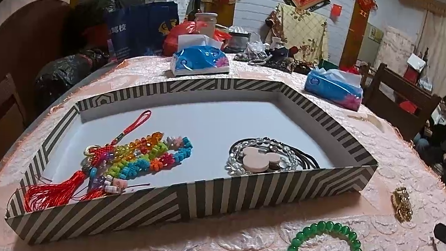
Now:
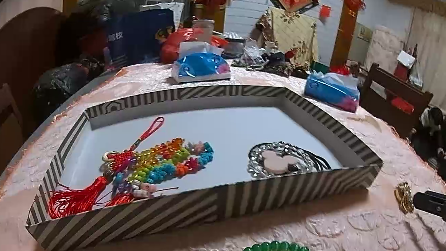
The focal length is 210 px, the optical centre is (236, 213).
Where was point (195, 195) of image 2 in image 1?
[154, 193]
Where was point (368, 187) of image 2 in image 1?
[360, 190]
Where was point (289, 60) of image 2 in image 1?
[293, 55]
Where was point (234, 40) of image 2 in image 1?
[238, 34]
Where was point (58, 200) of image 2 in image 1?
[36, 194]
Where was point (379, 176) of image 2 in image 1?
[375, 178]
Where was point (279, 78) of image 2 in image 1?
[281, 74]
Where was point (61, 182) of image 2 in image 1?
[44, 176]
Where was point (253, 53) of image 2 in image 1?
[256, 47]
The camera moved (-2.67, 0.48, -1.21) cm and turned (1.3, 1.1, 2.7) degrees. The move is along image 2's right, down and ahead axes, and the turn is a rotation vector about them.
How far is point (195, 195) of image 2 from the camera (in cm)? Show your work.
In image 1: (154, 193)
Lens distortion: too large to triangulate
Depth ≈ 12.6 cm
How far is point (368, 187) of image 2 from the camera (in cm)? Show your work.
In image 1: (360, 190)
Lens distortion: too large to triangulate
Depth ≈ 20.6 cm
